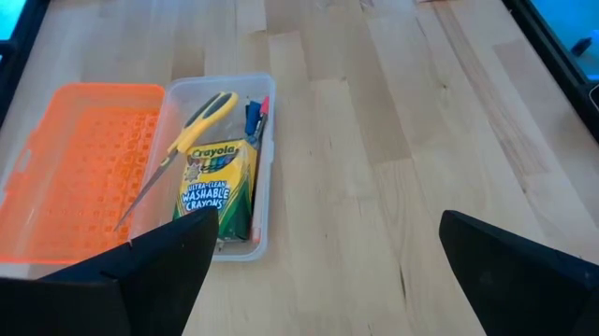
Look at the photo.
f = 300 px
Measured sideways from the fingers, the position of the case located at (264,191) is 4.9 centimetres to the left.
Looking down the gripper's axis, the fingertips are behind the case located at (264,191) by 18.4 centimetres.
